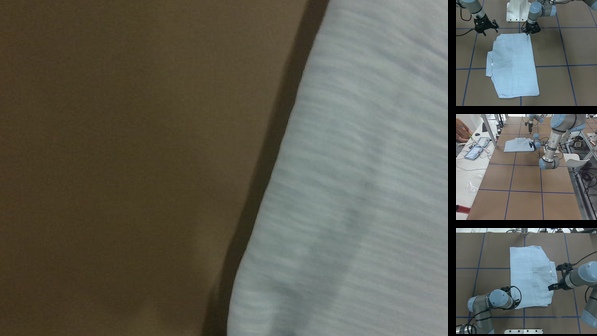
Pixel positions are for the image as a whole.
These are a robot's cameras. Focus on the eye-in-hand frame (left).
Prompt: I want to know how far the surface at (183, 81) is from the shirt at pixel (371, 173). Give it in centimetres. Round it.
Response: ~8 cm

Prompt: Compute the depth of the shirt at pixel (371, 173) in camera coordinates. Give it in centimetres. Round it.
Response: The shirt at pixel (371, 173) sits about 15 cm away.

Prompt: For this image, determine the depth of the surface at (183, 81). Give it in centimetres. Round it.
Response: About 14 cm.

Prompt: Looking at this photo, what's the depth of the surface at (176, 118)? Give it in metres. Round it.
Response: The camera is 0.14 m from the surface at (176, 118).

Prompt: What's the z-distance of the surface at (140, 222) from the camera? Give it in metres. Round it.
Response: Roughly 0.14 m from the viewpoint.

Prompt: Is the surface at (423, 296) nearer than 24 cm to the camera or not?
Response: yep

